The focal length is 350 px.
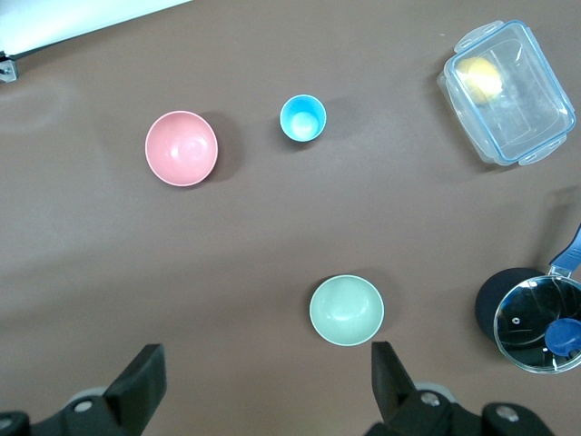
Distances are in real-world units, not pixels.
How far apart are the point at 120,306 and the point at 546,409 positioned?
88.4cm

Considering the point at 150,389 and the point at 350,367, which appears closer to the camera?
the point at 150,389

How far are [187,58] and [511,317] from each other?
750 millimetres

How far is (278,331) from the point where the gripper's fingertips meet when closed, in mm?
574

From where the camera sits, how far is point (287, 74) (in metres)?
0.659

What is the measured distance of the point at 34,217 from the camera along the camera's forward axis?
727 mm

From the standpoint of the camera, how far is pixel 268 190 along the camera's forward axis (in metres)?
0.684

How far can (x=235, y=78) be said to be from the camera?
2.189ft

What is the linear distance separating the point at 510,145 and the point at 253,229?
19.21 inches

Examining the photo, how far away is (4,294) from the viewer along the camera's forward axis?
749 millimetres

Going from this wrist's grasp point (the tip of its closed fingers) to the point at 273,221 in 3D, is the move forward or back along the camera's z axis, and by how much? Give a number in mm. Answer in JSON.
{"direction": "forward", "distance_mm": 526}

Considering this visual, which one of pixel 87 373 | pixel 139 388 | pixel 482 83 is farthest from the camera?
pixel 87 373

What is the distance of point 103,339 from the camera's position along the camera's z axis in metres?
0.743

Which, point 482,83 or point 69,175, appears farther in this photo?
point 69,175

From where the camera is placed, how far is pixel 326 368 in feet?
2.340

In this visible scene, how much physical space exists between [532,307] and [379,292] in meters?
0.258

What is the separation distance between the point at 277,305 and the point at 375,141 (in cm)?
37.3

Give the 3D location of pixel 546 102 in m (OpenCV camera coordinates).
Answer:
(0.428, -0.197, 0.585)

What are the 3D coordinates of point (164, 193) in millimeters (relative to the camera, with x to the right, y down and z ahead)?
(-255, -51, 701)

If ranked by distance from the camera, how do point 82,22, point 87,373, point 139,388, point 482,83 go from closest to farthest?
point 139,388 → point 482,83 → point 82,22 → point 87,373

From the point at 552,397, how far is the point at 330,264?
0.508 metres

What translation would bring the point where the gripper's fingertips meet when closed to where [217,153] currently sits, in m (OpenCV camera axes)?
(-0.129, -0.181, 0.489)

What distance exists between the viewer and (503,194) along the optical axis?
2.139 feet

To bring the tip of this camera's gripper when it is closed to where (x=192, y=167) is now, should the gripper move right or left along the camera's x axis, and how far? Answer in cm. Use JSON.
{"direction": "left", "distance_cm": 18.3}

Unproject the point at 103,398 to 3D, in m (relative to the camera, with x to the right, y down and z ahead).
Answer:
(-0.061, 0.058, 0.113)

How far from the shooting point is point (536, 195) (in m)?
0.647

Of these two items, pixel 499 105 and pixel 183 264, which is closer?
pixel 499 105
